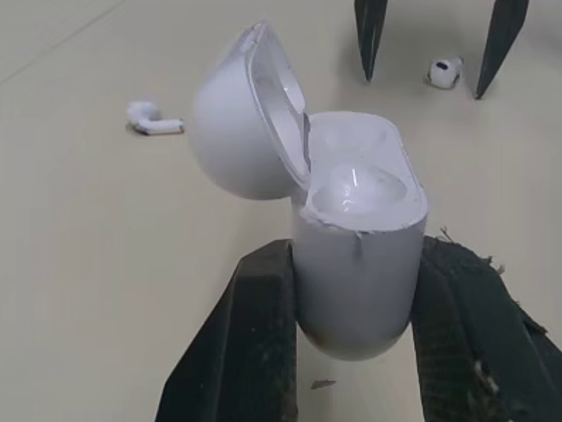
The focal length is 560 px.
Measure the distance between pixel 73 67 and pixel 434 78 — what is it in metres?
0.22

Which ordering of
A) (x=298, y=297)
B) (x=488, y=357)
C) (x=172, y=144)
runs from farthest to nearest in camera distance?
1. (x=172, y=144)
2. (x=298, y=297)
3. (x=488, y=357)

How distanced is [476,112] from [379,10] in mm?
72

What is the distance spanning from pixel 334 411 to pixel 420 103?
19.3 cm

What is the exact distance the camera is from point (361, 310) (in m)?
0.08

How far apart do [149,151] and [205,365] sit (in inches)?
8.34

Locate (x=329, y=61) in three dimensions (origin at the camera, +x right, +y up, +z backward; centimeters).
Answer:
(3.0, 9.0, -33.4)

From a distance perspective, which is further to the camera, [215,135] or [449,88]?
[449,88]

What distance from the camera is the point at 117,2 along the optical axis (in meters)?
0.46

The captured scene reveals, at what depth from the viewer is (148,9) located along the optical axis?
0.44 m

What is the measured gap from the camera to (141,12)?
1.429 ft

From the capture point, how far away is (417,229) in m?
0.08

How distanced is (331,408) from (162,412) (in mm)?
93

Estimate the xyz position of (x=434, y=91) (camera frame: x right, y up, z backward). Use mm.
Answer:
(85, 65, -301)

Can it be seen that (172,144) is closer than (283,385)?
No

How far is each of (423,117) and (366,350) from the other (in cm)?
21.6

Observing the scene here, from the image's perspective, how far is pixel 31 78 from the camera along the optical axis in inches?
13.57

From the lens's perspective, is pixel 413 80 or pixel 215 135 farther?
pixel 413 80

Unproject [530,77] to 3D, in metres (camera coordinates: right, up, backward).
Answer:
(0.143, 0.077, -0.311)

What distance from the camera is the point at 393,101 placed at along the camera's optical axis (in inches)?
11.61

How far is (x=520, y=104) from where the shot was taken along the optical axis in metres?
0.29

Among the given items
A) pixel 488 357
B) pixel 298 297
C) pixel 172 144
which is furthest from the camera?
pixel 172 144

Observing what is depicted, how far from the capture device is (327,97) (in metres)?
0.30
